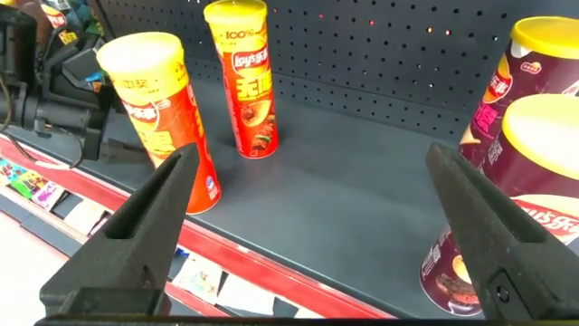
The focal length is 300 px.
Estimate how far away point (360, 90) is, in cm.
48.5
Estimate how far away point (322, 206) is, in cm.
38.5
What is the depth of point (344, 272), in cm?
32.2
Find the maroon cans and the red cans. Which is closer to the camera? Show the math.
Maroon cans: at (534, 189), depth ≈ 16.1 cm
Red cans: at (164, 127), depth ≈ 27.5 cm
Comparison: 16.1 < 27.5
Closer: maroon cans
